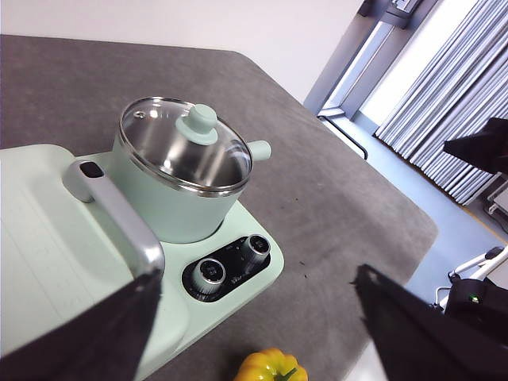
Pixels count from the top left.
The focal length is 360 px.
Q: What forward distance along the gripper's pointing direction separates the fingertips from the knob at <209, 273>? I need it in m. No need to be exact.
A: 0.22 metres.
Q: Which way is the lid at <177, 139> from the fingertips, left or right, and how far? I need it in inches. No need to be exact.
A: Left by 4 inches.
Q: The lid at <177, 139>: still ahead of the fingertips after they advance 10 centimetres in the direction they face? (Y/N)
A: Y.
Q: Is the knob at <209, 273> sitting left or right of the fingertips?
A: Left.
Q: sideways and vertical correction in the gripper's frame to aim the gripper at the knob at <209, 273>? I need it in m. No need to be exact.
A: Left by 0.06 metres, then down by 0.15 metres.
